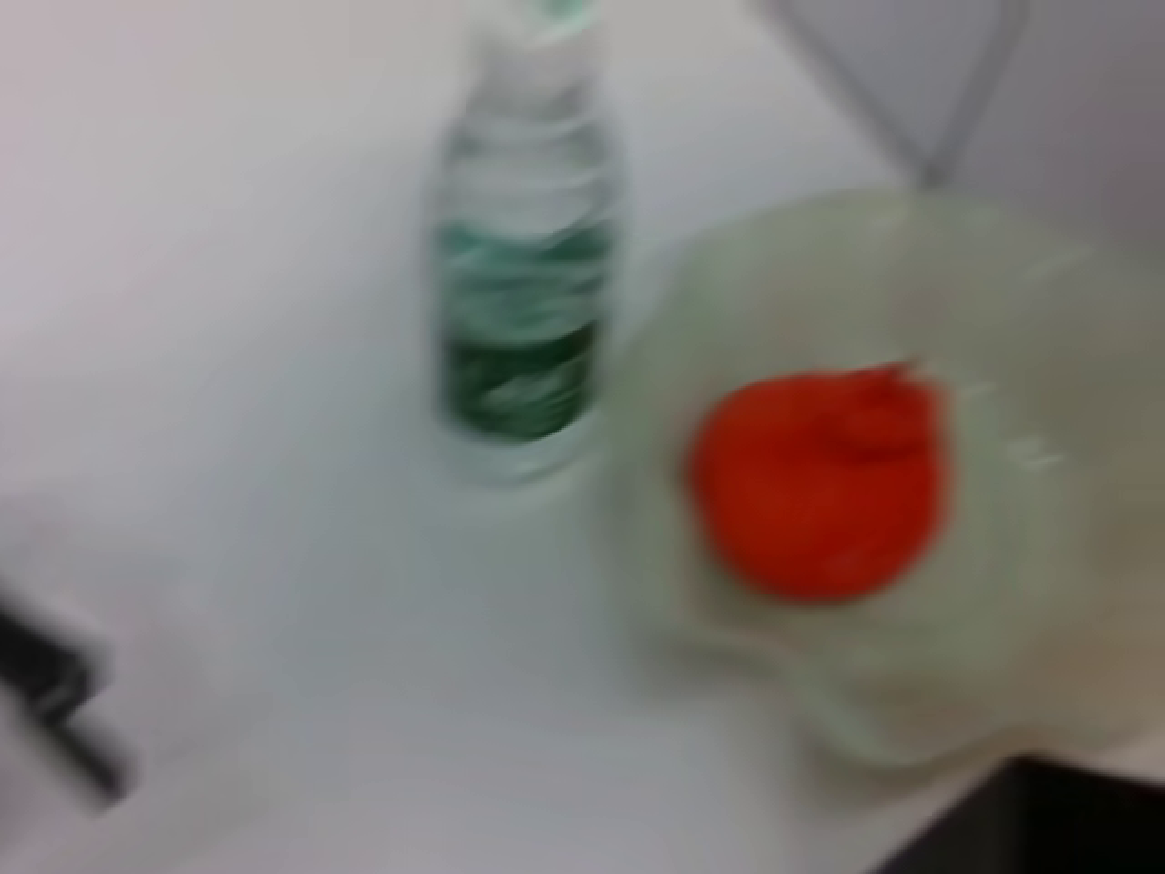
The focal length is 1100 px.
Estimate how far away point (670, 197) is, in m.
0.48
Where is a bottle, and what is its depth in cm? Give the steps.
Position in the image: (528, 190)
Edge pixels: (434, 239), (616, 239)
Apparent span = 616 - 434 = 182 px
True span: about 5.3 cm
Distance = focal length * true span / apparent span = 1100 * 5.3 / 182 = 32.0 cm
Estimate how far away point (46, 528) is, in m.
0.38
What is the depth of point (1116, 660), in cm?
34.8
